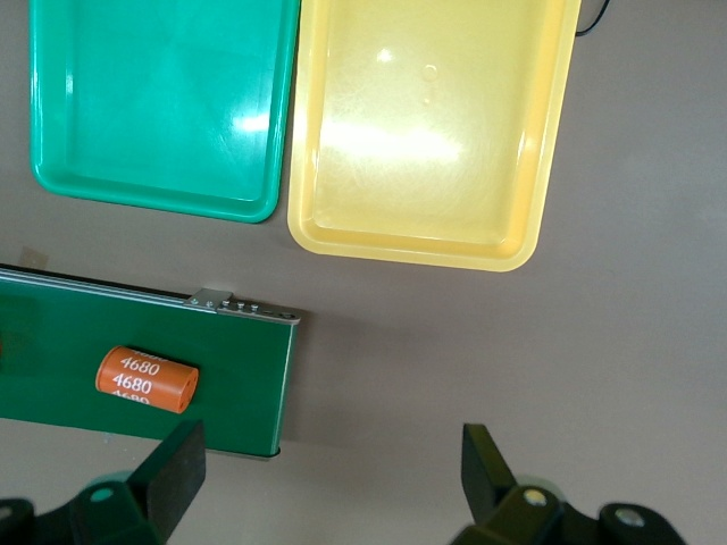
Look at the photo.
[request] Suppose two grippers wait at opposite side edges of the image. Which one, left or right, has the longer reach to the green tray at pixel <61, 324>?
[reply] right
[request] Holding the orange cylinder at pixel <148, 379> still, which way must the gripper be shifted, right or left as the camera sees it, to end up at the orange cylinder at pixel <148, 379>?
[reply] left
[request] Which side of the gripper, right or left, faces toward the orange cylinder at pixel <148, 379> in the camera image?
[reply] left
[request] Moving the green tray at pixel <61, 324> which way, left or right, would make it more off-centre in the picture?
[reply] left
